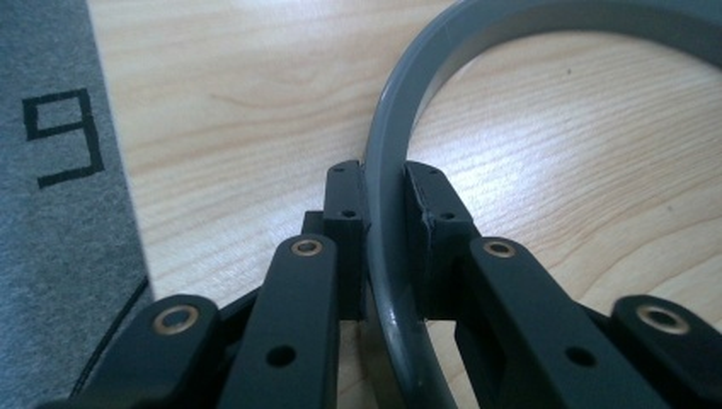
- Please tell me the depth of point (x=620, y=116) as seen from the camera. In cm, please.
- 15.9 centimetres or so.
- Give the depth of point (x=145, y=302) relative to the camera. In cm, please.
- Its depth is about 66.7 centimetres.
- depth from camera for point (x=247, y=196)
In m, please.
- It's about 0.121 metres away.
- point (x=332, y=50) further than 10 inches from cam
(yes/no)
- no
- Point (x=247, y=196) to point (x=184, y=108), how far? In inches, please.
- Roughly 1.6 inches.
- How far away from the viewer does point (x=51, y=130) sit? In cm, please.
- Approximately 75.3 centimetres.
